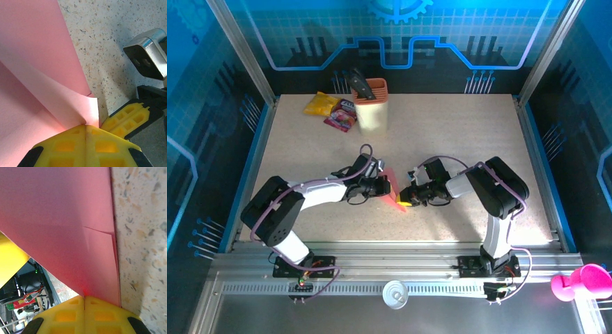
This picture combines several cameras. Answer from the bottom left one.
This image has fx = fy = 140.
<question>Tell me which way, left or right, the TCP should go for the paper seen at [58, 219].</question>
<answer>left</answer>
